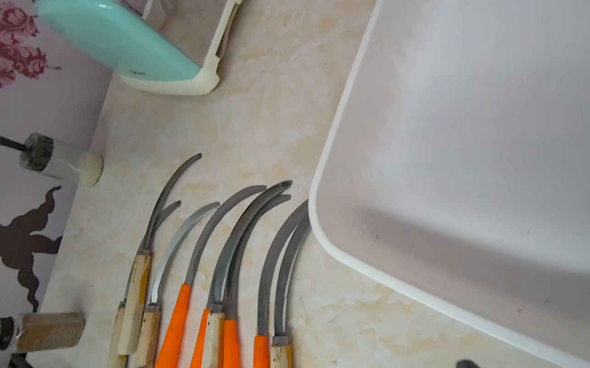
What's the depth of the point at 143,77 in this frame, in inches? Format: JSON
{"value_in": 19.6}
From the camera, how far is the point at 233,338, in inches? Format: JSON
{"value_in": 13.7}
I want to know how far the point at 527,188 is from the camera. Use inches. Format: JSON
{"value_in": 9.6}
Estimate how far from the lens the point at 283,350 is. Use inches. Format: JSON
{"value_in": 11.9}
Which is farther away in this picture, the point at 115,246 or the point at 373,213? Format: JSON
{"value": "point at 115,246"}
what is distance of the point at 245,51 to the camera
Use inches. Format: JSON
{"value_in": 19.7}
